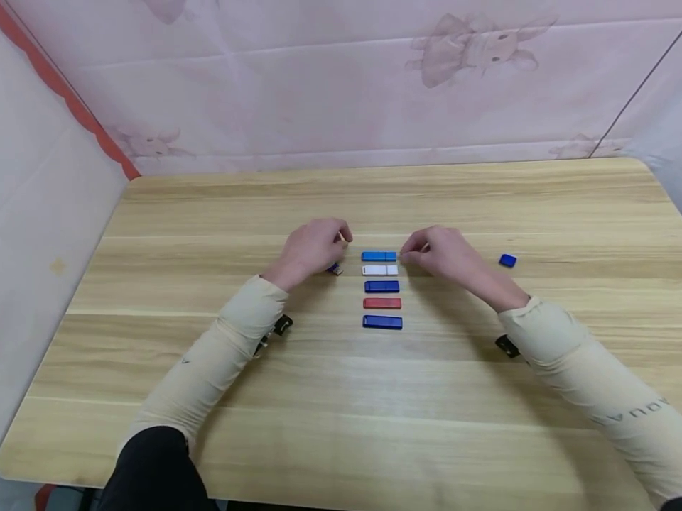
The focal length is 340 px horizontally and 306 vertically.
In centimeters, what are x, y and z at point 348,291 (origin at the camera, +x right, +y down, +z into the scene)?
(1.2, 6.2, 54.1)

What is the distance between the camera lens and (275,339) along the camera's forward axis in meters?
0.502

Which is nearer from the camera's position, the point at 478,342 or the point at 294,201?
the point at 478,342

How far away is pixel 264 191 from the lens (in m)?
0.664

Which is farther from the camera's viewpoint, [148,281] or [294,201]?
[294,201]

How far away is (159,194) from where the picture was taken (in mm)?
656

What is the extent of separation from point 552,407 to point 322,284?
1.127 feet

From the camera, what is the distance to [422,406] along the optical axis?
1.468ft

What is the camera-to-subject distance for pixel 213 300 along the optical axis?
55.2 cm

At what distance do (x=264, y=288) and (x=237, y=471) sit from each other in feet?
0.852

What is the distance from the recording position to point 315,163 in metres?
0.692

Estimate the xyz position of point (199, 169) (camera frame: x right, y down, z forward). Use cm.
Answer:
(-29.9, -20.1, 69.2)

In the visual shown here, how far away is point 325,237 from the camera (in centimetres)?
45.2

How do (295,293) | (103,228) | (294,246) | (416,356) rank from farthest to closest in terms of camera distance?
(103,228)
(295,293)
(416,356)
(294,246)

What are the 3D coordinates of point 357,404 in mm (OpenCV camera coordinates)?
(21, 215, 449)

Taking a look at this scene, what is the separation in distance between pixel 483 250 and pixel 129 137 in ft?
2.253

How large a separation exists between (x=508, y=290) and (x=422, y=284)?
142mm

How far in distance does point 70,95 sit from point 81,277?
346mm

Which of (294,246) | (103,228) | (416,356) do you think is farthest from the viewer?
(103,228)

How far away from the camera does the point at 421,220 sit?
0.609m

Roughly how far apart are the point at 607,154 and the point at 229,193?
710 mm

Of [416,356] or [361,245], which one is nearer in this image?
[416,356]

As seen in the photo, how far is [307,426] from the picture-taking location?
433 mm
